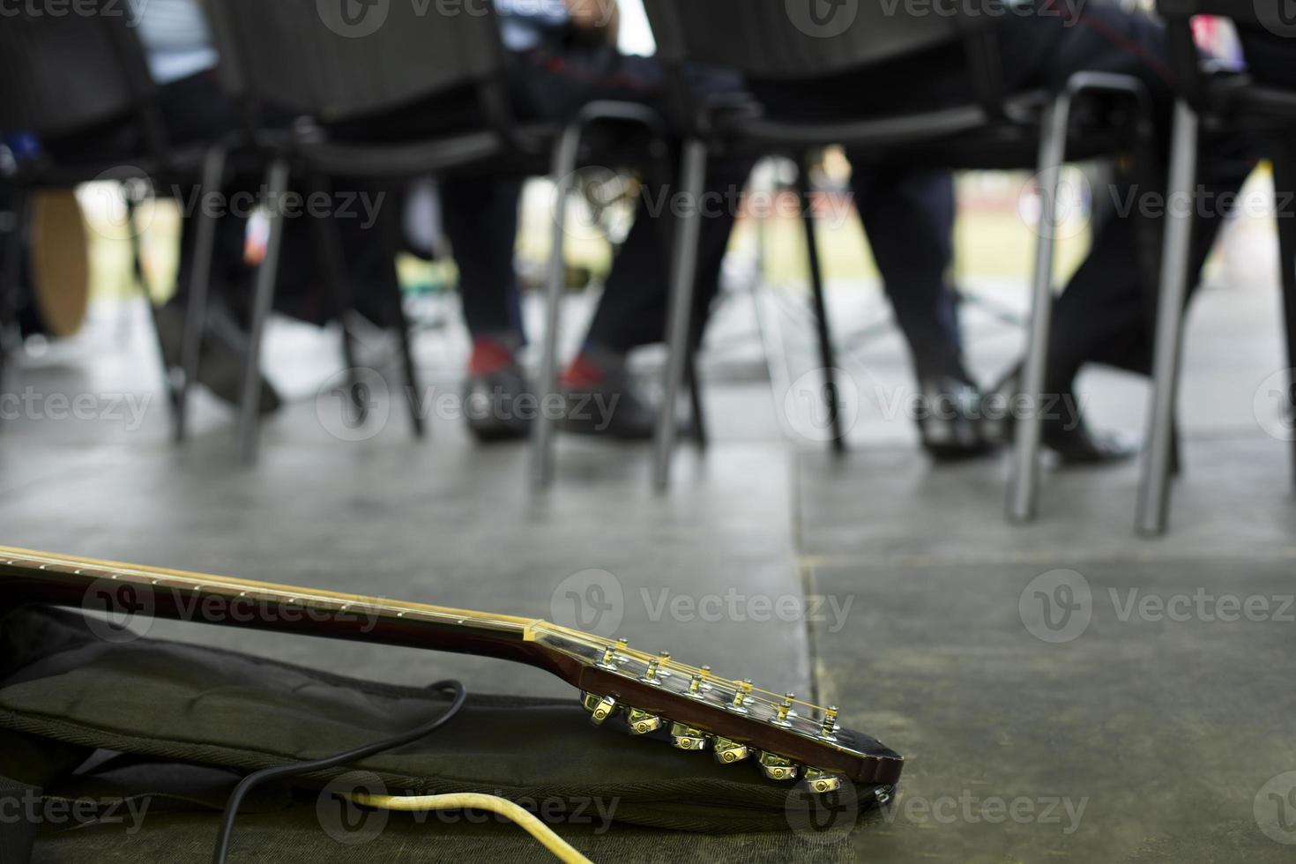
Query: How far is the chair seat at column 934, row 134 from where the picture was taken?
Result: Approx. 1.81 m.
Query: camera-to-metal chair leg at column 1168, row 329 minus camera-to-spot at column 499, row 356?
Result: Approx. -0.59 m.
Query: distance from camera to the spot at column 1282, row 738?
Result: Approx. 1.28 m.
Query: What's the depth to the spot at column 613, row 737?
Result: Approx. 1.24 m.
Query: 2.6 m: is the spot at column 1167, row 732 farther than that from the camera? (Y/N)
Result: N.
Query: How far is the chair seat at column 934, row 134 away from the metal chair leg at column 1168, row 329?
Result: Approx. 0.29 m.
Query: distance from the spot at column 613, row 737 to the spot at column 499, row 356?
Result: Approx. 1.13 m.
